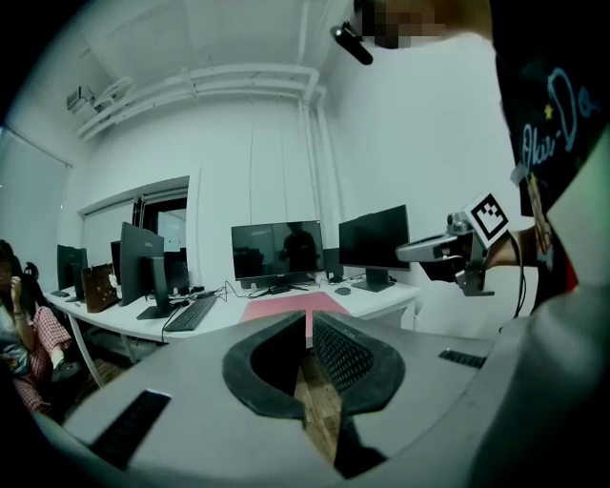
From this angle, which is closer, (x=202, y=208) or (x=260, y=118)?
(x=202, y=208)

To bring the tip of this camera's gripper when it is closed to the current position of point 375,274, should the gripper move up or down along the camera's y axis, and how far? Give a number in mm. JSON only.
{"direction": "down", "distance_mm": 154}

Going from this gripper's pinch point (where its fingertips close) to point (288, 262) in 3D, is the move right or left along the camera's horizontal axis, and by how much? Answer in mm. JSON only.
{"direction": "left", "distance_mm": 138}

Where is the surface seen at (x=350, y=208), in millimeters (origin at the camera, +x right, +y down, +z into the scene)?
(398, -322, 1297)

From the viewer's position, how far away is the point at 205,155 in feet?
3.500

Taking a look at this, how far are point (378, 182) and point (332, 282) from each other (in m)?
0.846

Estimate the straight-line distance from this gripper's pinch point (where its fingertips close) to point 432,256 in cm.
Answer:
19.5

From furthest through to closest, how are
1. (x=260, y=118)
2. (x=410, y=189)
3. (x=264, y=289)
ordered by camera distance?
(x=260, y=118)
(x=264, y=289)
(x=410, y=189)

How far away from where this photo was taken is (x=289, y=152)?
126.3 cm

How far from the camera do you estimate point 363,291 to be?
77.0 cm

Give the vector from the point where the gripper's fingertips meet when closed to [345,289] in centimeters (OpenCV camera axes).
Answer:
(20.7, 21.3, 67.5)

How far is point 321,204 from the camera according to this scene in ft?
4.163

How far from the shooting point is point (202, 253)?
3.353 ft

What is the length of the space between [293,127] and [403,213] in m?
1.436

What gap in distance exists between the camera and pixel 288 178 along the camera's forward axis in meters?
1.239

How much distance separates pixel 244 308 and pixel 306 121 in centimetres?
177.3

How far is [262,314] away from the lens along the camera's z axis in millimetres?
588

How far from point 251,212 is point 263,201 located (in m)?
0.138

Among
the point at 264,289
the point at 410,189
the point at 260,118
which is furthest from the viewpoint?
the point at 260,118

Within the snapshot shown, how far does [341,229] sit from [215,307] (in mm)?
959

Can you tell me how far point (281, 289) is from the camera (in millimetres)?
906

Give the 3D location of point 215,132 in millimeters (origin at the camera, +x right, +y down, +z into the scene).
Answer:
(-933, -1127, 1100)

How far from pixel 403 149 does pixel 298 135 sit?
1.040 meters

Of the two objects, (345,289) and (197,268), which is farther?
(197,268)

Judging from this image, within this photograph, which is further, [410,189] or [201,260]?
[201,260]

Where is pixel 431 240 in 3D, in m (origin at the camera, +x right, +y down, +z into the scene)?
(0.197, -0.003, 0.188)

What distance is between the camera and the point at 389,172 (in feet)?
2.948
